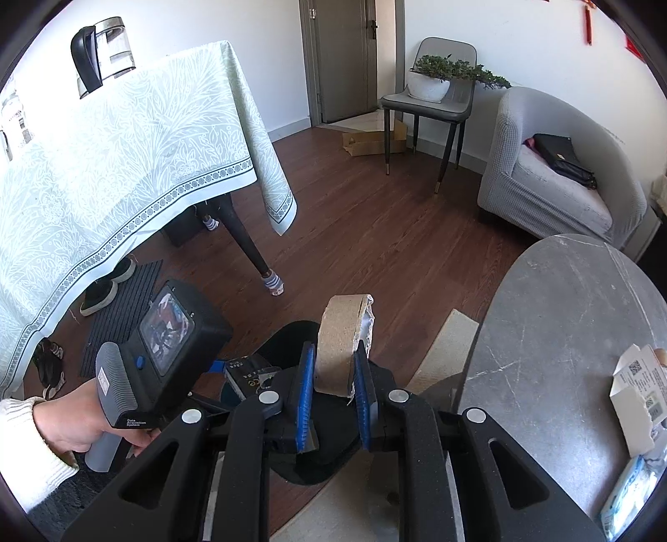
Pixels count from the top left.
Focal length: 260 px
Compared with the spot at pixel <445, 427>, the spot at pixel <178, 262> is farther from the lens by 89.4 centimetres.
Compared with the spot at pixel <518, 189>, the spot at pixel <346, 128> is farther from the lens by 116.3 centimetres.
Compared with the spot at pixel <352, 438>, the spot at pixel <417, 348> is farther from the lens by 15.0 centimetres.
The spot at pixel <352, 438> lies at a distance from the spot at pixel <178, 262> of about 95.1 centimetres.
